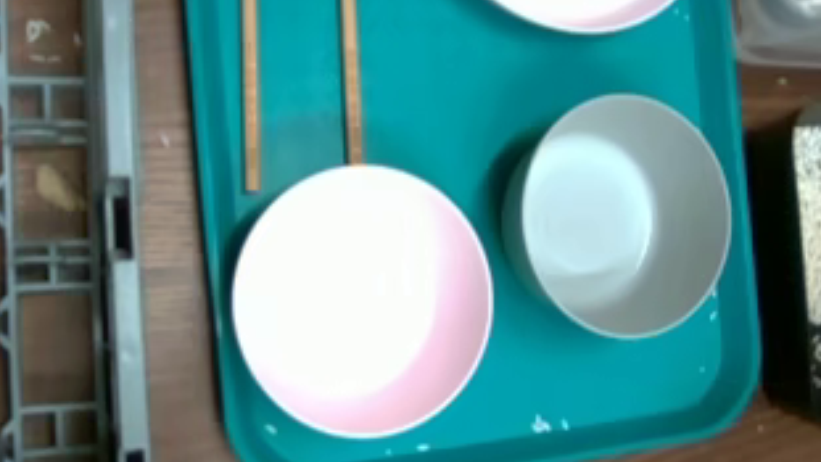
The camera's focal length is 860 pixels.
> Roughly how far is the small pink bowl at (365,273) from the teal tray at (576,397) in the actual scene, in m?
approx. 0.143 meters
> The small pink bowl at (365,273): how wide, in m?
approx. 0.119 meters
